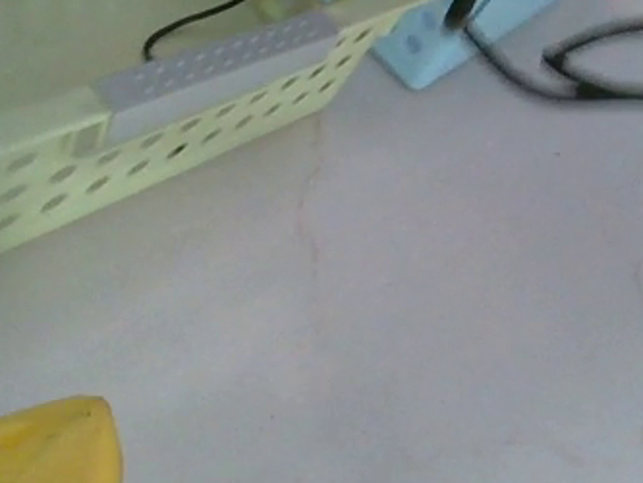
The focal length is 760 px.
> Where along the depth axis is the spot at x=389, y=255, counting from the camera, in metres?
Around 0.295m.
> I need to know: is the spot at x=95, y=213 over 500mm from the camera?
No.
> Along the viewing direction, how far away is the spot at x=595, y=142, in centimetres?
Around 38.9cm.
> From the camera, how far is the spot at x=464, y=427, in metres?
Around 0.269m.
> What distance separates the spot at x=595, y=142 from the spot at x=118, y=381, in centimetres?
Around 27.3cm.
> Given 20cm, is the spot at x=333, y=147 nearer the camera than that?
No.
